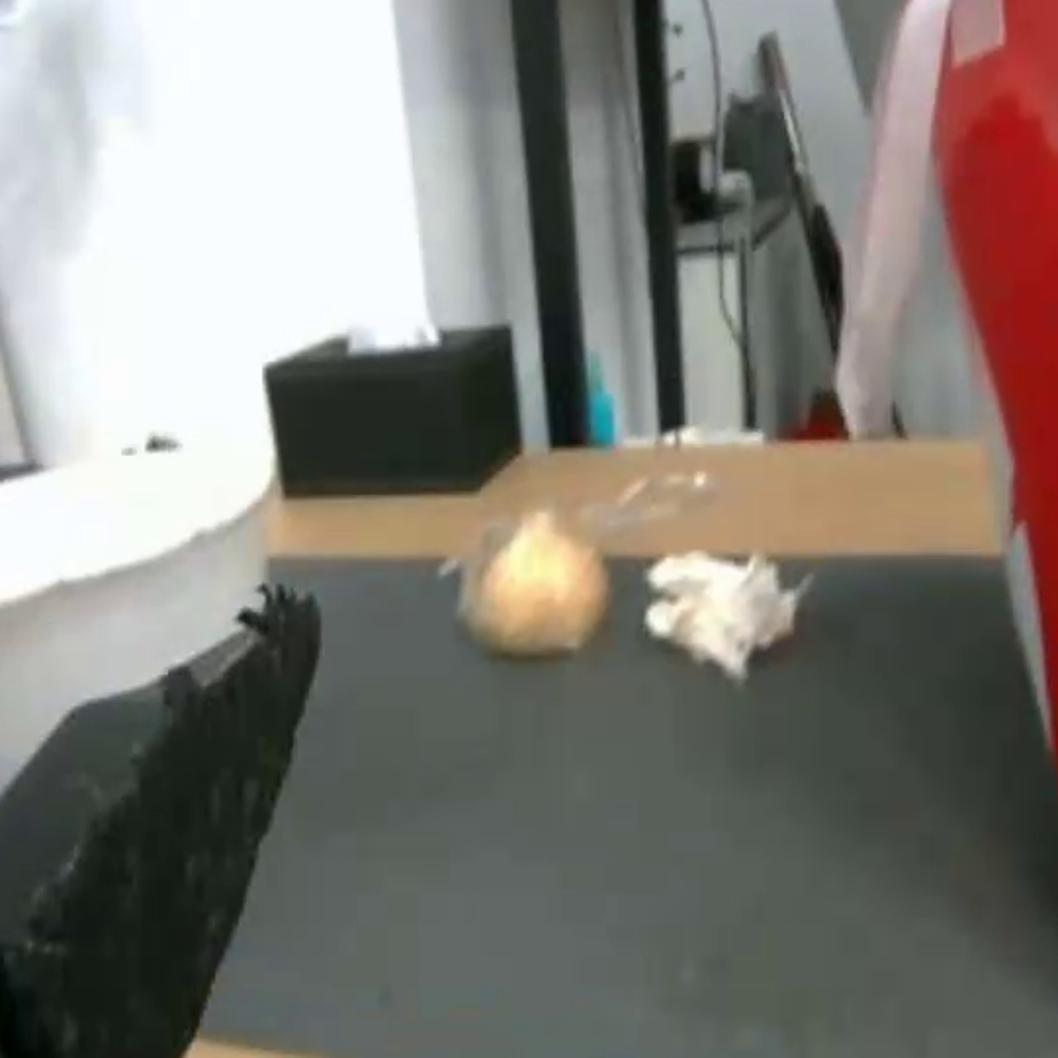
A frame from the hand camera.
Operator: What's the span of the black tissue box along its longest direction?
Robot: 8.8 in or so.
